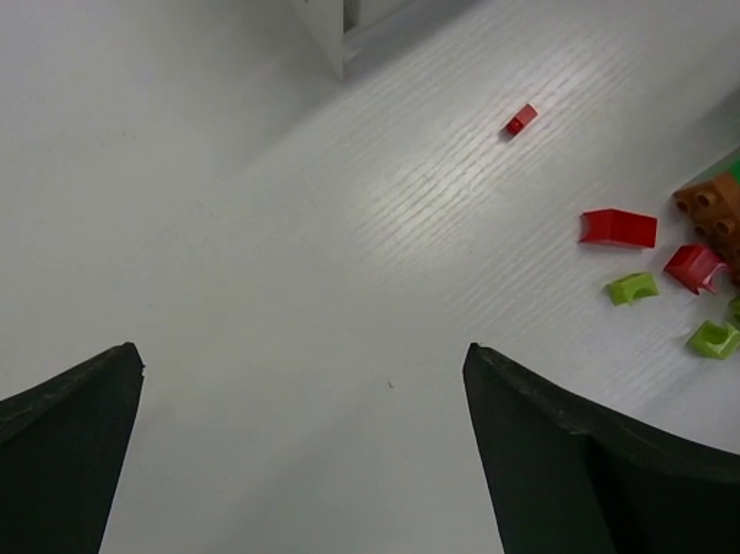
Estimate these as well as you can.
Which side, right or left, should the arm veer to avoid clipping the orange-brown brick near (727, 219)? Left
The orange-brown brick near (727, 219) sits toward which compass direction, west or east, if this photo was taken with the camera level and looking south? West
